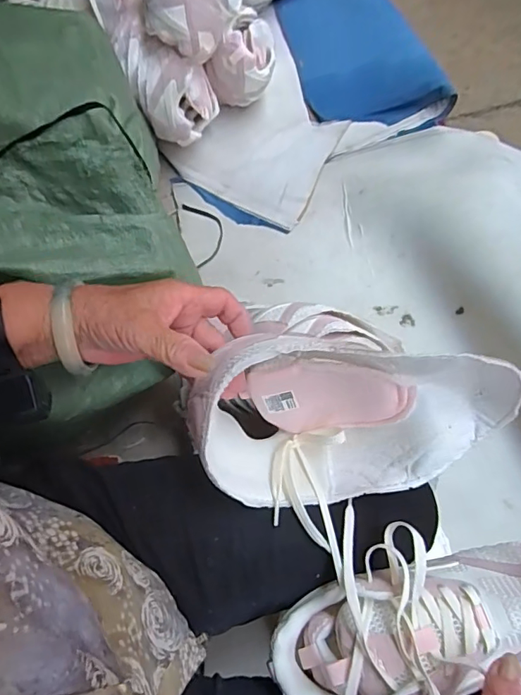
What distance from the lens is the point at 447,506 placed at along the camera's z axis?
734mm

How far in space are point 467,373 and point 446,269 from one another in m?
0.562

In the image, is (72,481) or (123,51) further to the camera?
(123,51)

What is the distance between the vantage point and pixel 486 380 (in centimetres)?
34.5

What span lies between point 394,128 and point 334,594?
3.304 ft

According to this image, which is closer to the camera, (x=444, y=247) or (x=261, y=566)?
(x=261, y=566)

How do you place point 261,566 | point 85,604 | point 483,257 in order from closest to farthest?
point 85,604 < point 261,566 < point 483,257

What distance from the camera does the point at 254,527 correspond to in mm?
369

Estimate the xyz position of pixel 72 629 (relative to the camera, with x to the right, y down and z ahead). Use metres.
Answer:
(-0.094, 0.142, 0.227)

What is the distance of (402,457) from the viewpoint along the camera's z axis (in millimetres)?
379

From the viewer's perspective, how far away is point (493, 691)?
0.281 meters

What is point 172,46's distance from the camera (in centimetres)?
95.7

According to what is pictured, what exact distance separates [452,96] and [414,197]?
11.41 inches

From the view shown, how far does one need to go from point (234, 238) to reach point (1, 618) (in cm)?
88.1

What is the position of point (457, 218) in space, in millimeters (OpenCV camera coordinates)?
(335, -211, 889)

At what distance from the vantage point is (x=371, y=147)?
1.059 metres

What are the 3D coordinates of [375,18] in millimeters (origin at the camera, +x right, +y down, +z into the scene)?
(247, -693, 1187)

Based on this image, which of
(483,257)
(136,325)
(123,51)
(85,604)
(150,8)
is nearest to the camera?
(85,604)

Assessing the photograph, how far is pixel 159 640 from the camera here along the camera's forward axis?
30.0cm

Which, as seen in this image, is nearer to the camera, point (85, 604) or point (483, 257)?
point (85, 604)

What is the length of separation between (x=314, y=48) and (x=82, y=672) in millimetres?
1253

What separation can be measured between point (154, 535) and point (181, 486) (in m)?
0.046

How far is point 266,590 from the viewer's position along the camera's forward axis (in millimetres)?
377
